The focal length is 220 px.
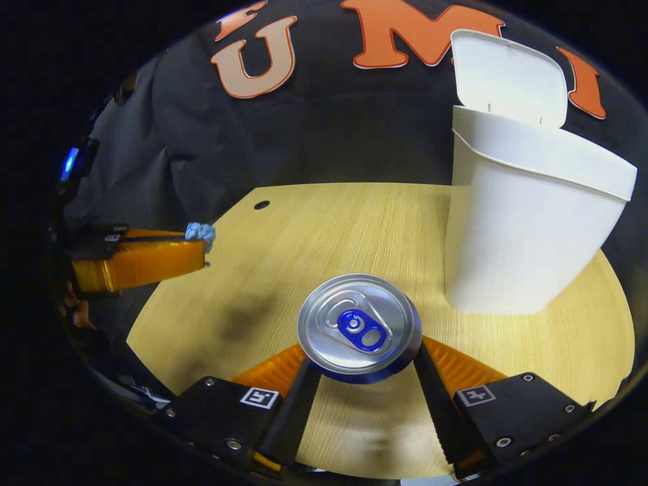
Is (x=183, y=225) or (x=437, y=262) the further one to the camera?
(x=183, y=225)

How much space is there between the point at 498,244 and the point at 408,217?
0.264m

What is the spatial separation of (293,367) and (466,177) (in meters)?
0.234

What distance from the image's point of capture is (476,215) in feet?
0.526

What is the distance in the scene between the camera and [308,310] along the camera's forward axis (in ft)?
0.374

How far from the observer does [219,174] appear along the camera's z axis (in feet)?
1.980

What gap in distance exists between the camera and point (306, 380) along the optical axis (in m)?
0.094

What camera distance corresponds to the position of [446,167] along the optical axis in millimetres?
427

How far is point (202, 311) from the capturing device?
0.325 m

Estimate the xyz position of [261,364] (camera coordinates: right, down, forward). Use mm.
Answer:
(-41, 79, 105)

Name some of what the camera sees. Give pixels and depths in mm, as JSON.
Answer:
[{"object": "blue pop can", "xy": [358, 328], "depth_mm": 100}, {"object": "white garbage bin", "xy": [526, 230], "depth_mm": 119}, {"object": "wooden table", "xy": [350, 237], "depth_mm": 395}]

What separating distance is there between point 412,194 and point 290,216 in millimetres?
293

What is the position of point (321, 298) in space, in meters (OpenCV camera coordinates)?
(-0.002, 0.034, 0.115)

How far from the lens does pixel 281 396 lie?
2.82 inches

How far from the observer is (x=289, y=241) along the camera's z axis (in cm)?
42.6

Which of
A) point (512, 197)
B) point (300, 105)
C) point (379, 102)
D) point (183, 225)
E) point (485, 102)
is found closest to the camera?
point (512, 197)

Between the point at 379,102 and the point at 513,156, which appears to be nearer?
the point at 513,156

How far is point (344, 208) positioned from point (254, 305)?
298 millimetres
